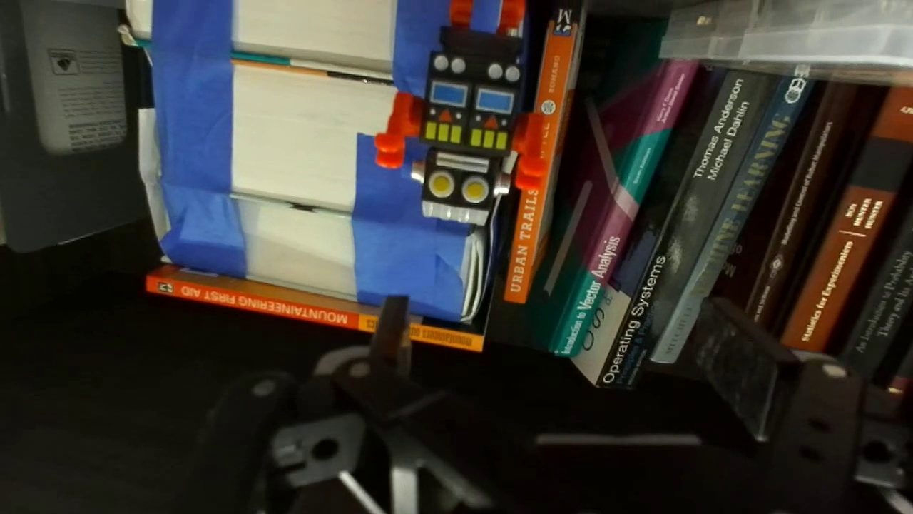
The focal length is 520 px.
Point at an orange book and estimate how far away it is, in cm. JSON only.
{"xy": [886, 155], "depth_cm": 32.6}
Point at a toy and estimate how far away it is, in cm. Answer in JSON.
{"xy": [467, 120], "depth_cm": 18.1}
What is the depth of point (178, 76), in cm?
28.0
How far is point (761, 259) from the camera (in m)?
0.364
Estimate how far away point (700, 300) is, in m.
0.352
